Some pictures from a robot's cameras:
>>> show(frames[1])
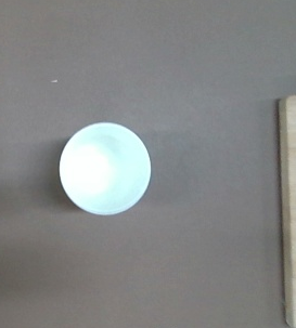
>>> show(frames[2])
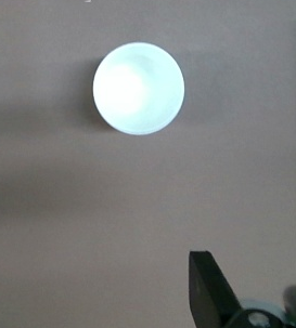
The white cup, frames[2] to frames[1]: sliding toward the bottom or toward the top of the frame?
Toward the bottom
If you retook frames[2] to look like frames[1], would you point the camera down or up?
Up
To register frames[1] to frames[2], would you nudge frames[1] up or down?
Up
